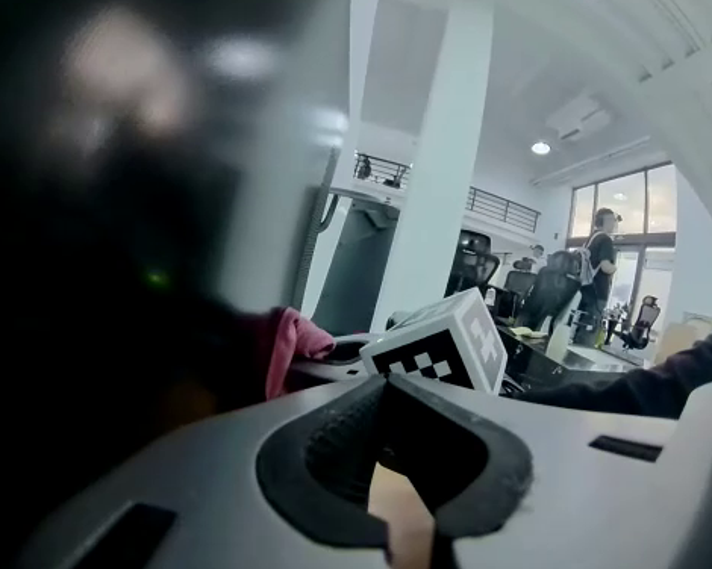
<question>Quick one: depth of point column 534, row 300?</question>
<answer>4.7 ft</answer>
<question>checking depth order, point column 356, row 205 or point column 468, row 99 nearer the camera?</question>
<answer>point column 468, row 99</answer>
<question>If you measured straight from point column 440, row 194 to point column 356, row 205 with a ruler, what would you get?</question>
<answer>1.9 ft</answer>
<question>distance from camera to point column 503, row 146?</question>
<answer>16.2 ft</answer>
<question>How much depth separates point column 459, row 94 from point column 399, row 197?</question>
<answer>17.7 ft</answer>
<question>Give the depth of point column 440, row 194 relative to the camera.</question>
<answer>2.4 ft</answer>
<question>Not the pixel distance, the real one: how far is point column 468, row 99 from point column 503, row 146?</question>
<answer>21.1 ft</answer>
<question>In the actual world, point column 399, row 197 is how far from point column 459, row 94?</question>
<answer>18.8 ft</answer>
